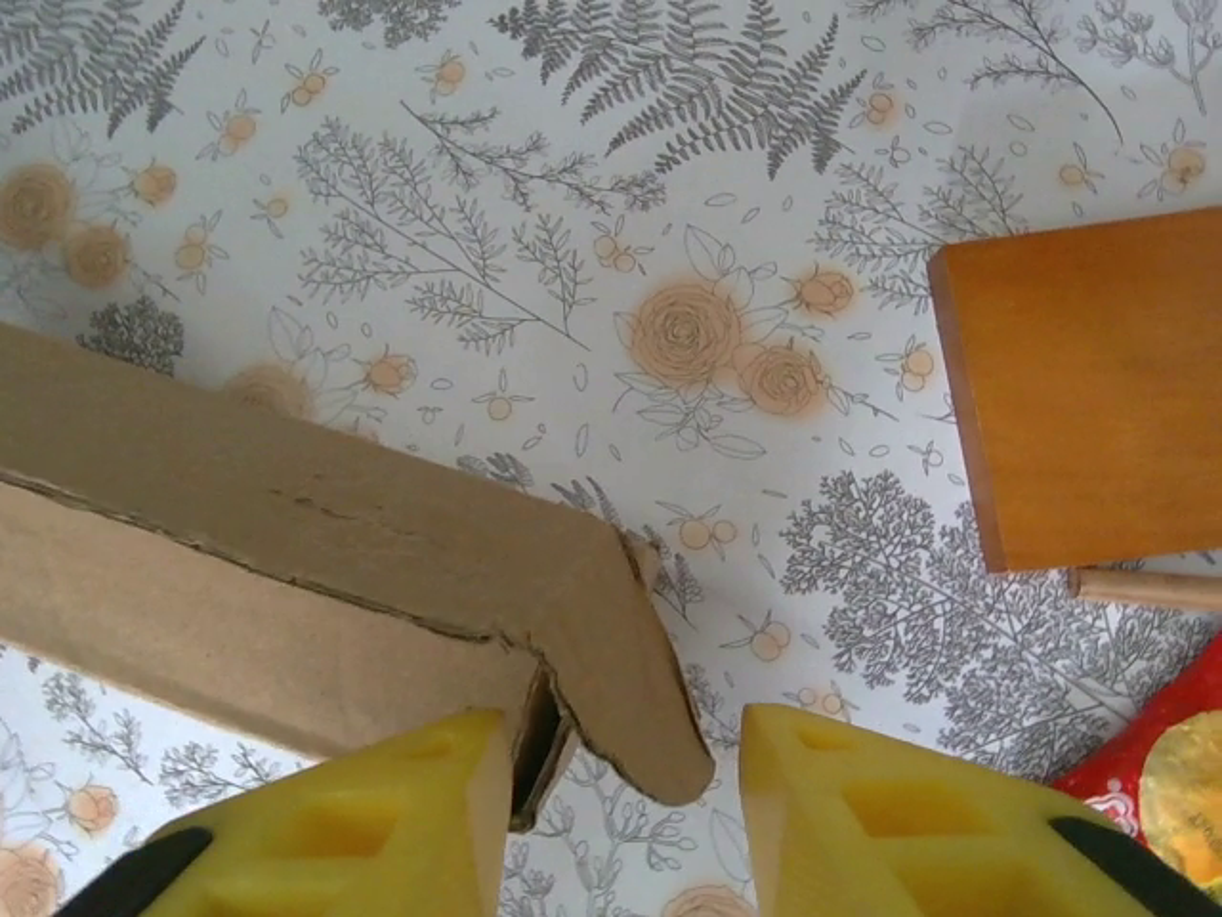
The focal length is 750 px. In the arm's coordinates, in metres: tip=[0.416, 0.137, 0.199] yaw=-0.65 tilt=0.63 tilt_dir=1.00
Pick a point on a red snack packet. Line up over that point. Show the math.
Red snack packet: pixel (1156, 778)
Going straight down, the gripper lands at: (651, 647)
Error right in the image ≈ 0.162 m
Error up in the image ≈ -0.043 m
Image right, in the arm's axes = (cos(yaw), sin(yaw)) = (cos(-0.65), sin(-0.65)) = (0.796, -0.605)
Image up, in the arm's axes = (-sin(yaw), cos(yaw)) = (0.605, 0.796)
Move = error right · image right + error up · image up = 0.162 · (0.796, -0.605) + (-0.043) · (0.605, 0.796) = (0.103, -0.132) m
Goal = tip + move = (0.416, 0.137) + (0.103, -0.132) = (0.519, 0.005) m
Distance to move = √(0.103² + (-0.132)²) = 0.167 m
Already lined up (within 0.02 m)? 0.167 ≥ 0.02, so no
